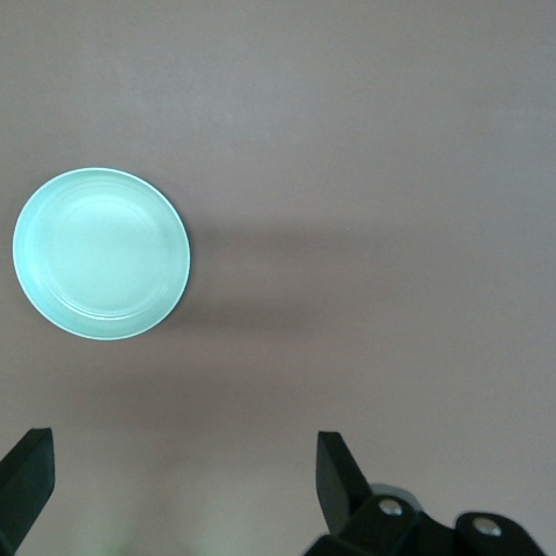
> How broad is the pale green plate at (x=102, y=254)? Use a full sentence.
The real-world width of the pale green plate at (x=102, y=254) is close to 20.0 centimeters.
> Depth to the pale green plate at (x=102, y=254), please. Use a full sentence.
In this image, the depth of the pale green plate at (x=102, y=254) is roughly 52.7 centimeters.
